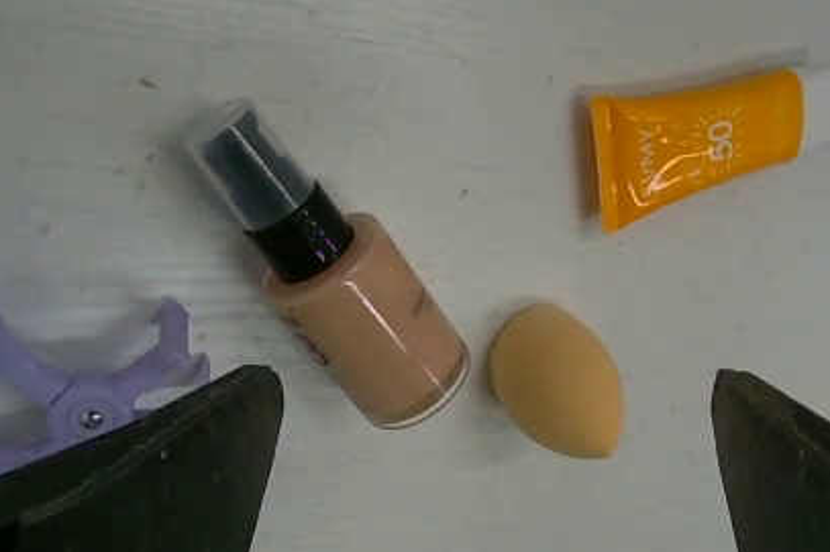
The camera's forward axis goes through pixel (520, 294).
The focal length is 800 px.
Question: How many inches is the egg sponge from the camera along each axis? The axes are x right, y down, z forward; give signed x, y, z.
Answer: 0.4, 1.1, 10.0

Question: Suppose the camera sits at the origin with axes x right, y down, z forward. Where, in inches, is the skin-tone bottle?
Answer: -1.8, 0.2, 8.0

